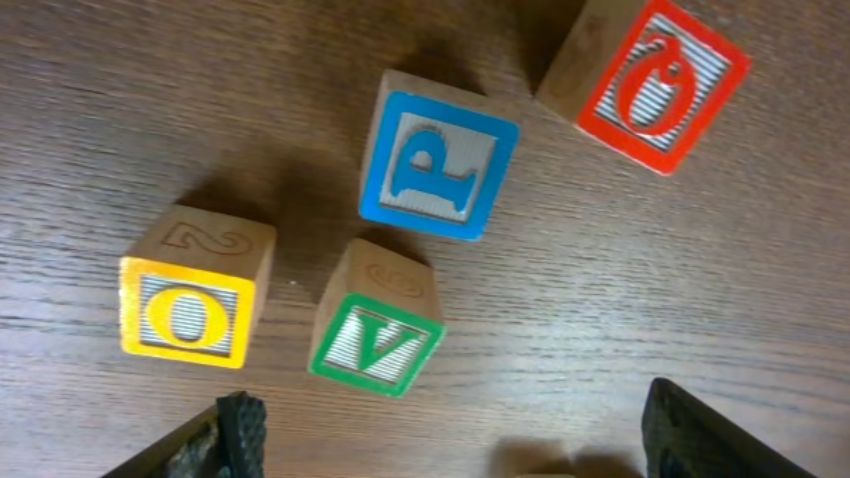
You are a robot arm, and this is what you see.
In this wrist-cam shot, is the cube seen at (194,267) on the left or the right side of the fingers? left
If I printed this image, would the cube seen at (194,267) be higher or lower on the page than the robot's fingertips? higher
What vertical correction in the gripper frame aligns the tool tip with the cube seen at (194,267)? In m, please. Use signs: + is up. 0.021
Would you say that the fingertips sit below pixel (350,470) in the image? no
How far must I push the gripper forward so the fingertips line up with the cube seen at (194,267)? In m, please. 0.025
